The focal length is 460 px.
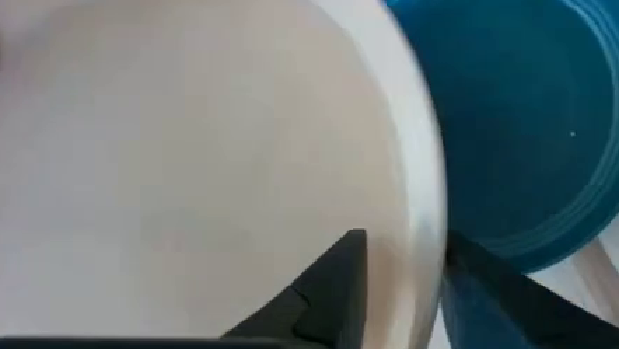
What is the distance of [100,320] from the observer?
14.7 cm

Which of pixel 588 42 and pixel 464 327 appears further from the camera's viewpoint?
pixel 588 42

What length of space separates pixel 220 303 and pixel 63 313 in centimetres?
5.3

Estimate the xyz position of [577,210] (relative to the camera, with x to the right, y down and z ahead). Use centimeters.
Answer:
(13.9, 1.9, 21.9)

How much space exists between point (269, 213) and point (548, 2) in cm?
20.4

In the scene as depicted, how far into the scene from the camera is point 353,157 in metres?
0.118

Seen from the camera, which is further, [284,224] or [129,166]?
[129,166]

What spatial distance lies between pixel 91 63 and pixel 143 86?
2.1 cm

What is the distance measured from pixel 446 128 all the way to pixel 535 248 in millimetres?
93

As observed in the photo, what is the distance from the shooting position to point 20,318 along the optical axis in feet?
0.504

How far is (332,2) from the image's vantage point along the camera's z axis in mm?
119

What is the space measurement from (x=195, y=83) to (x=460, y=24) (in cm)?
19.1

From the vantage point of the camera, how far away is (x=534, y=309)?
6.4 cm

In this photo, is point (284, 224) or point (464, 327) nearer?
point (464, 327)

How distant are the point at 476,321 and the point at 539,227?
0.186m

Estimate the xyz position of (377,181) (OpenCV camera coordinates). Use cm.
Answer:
(1.7, 0.2, 11.2)

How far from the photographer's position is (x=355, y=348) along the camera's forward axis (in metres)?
0.077

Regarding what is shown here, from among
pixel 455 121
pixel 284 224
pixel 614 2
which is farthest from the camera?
pixel 455 121

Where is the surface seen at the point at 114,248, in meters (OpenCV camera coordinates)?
(-0.062, 0.024, 0.154)

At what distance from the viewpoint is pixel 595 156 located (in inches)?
8.55

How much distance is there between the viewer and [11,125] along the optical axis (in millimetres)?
167

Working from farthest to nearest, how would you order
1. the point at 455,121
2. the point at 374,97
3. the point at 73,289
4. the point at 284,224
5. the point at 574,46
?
the point at 455,121 > the point at 574,46 > the point at 73,289 > the point at 284,224 > the point at 374,97

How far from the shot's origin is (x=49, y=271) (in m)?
0.156
